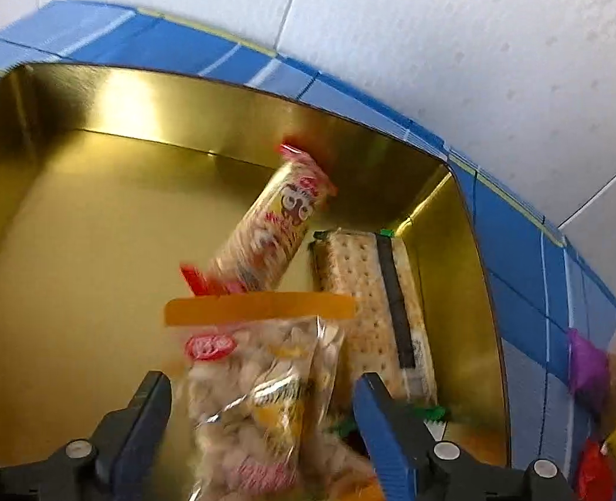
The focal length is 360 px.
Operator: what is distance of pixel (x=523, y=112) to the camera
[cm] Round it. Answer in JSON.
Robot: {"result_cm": 30}
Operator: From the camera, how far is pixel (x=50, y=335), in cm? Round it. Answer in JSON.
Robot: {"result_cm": 13}
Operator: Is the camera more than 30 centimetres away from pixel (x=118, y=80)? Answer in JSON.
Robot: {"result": false}
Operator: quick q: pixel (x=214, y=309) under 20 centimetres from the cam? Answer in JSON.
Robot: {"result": true}
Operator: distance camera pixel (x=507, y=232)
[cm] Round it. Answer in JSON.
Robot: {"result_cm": 29}
